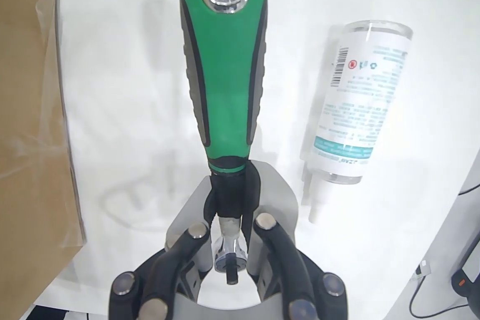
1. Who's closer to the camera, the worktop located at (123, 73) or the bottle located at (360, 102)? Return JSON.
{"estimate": "bottle"}
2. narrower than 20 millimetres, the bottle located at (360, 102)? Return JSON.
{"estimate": false}
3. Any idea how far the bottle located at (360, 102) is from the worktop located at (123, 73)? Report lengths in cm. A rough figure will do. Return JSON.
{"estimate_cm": 16}
